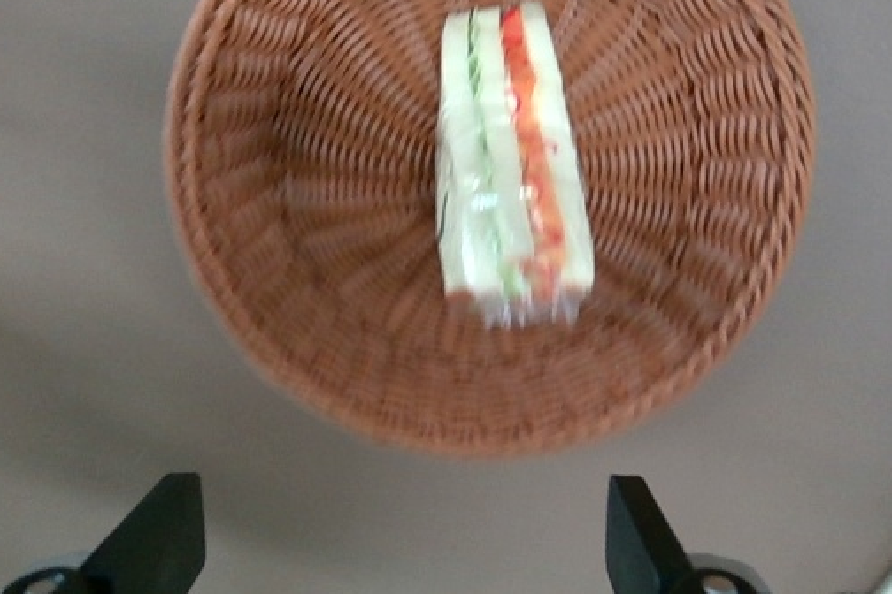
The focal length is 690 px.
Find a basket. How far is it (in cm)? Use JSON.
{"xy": [301, 119], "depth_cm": 34.9}
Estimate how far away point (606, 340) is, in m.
0.375
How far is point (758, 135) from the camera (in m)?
0.317
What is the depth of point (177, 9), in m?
0.340
